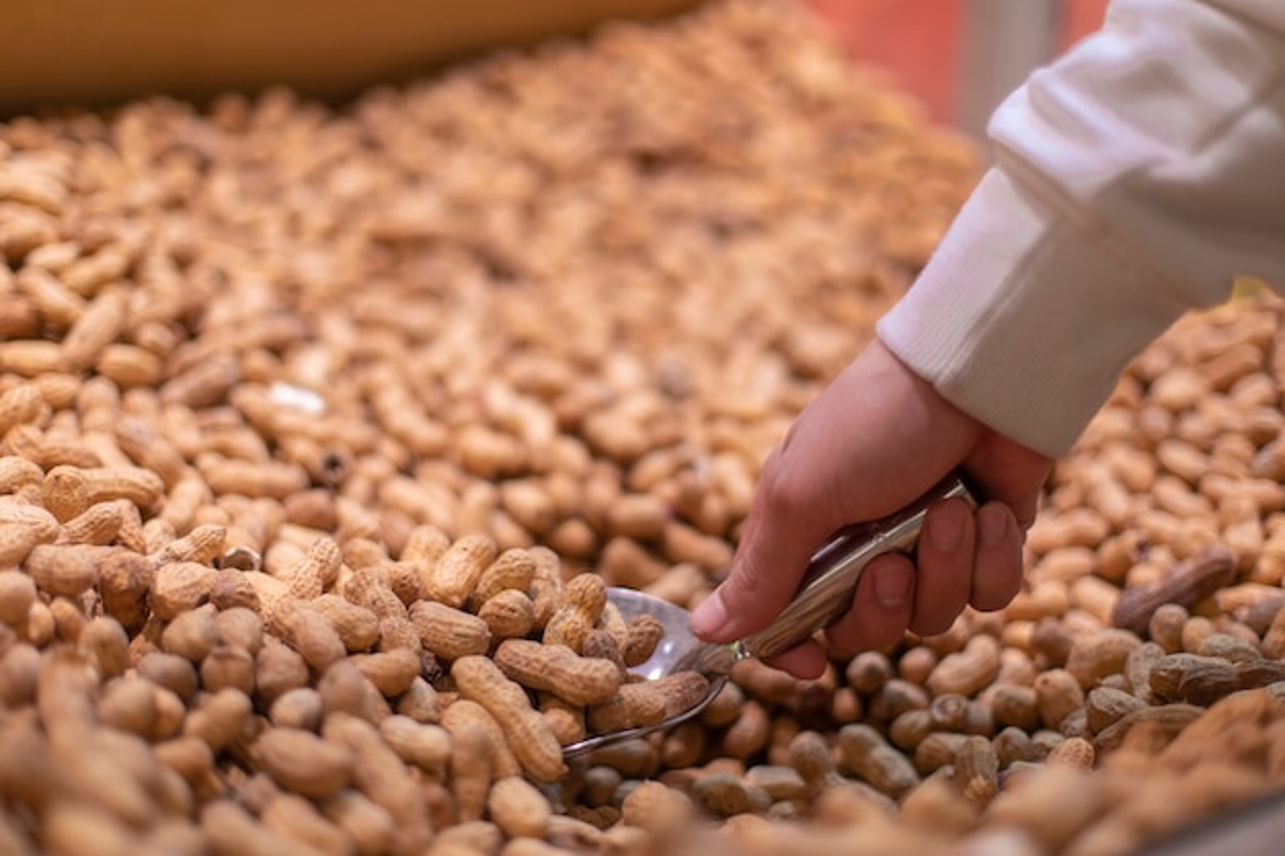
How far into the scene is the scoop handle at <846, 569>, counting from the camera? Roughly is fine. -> 0.65 m.
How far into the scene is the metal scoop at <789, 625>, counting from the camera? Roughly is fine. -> 0.66 m.
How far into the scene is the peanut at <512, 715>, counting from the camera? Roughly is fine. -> 0.63 m.
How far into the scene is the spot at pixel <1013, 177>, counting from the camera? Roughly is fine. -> 0.60 m.
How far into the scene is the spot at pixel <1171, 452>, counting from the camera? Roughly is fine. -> 0.81 m.
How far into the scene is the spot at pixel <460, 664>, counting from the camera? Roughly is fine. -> 0.64 m.
